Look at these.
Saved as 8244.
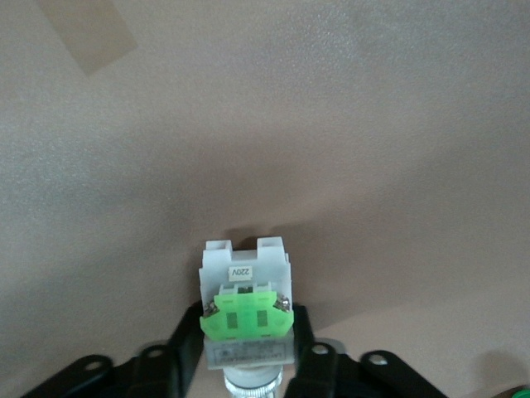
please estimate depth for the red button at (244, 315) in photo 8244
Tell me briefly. I'd say 0.123 meters.
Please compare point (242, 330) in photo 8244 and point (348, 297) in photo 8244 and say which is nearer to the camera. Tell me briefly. Point (242, 330) in photo 8244 is nearer the lens.
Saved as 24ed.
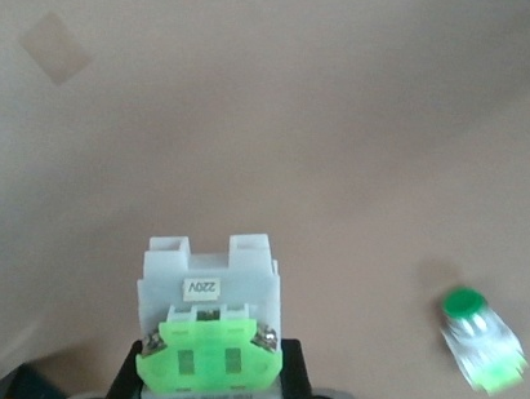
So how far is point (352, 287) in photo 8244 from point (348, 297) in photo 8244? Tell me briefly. It's about 0.006 meters.
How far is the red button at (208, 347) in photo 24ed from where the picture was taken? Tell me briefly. That's 0.124 meters.
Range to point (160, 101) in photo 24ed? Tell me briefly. Looks like 0.253 meters.
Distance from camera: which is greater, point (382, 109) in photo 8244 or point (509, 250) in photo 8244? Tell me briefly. Point (509, 250) in photo 8244 is more distant.
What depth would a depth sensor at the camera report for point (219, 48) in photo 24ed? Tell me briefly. About 0.247 meters from the camera.
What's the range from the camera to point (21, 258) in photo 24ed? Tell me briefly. I'd say 0.278 meters.
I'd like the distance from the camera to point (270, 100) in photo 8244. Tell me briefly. I'd say 0.126 meters.
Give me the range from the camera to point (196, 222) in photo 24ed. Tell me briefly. I'd say 0.283 meters.
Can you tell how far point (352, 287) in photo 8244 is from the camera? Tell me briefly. 0.153 meters.
